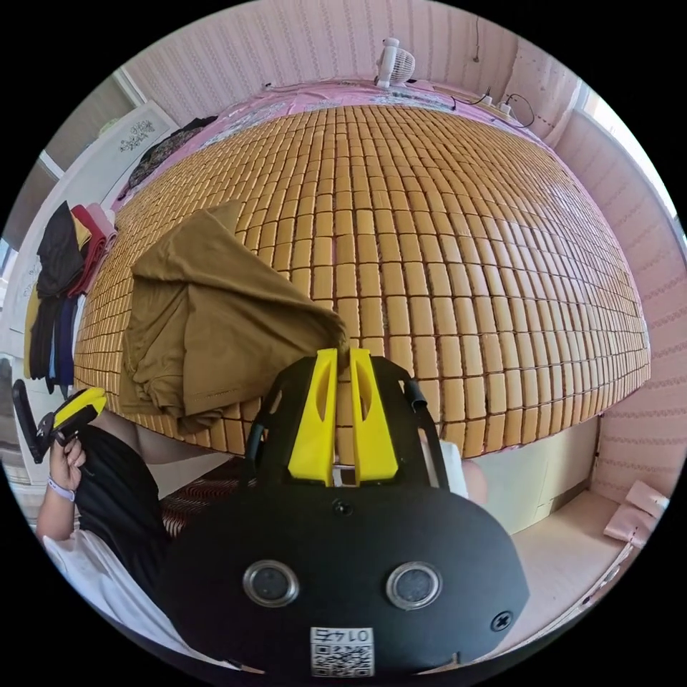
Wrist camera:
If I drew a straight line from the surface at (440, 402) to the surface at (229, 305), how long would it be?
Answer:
That's roughly 7.6 inches.
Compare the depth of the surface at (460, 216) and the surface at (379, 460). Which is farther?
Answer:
It would be the surface at (460, 216).
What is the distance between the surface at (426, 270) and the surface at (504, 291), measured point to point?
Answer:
3.1 inches
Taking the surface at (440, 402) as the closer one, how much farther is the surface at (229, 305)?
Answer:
The surface at (229, 305) is farther by 0.9 inches.
